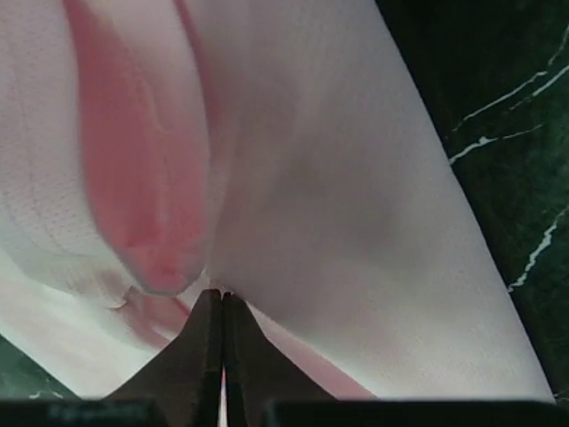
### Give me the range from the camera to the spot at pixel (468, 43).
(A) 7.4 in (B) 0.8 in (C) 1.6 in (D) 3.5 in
(D) 3.5 in

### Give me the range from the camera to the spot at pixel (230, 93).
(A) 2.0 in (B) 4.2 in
(B) 4.2 in

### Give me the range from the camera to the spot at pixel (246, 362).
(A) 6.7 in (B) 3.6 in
(B) 3.6 in

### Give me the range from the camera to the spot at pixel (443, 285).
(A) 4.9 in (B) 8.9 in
(A) 4.9 in

